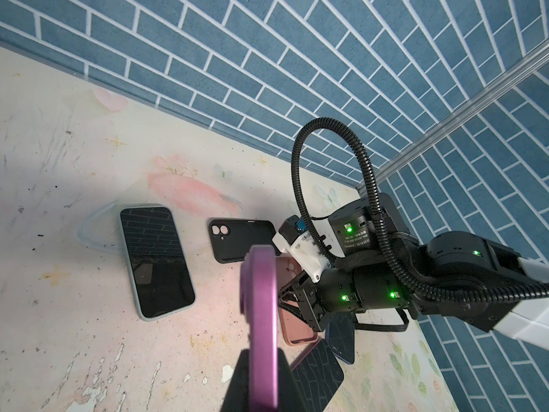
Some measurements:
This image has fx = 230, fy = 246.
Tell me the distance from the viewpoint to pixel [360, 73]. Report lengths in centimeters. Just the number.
57.0

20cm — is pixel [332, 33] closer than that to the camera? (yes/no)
No.

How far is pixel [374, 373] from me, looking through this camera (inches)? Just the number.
18.0

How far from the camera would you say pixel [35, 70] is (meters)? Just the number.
0.349

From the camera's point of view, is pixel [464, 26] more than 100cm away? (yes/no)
No.

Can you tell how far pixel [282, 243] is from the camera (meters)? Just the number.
0.294

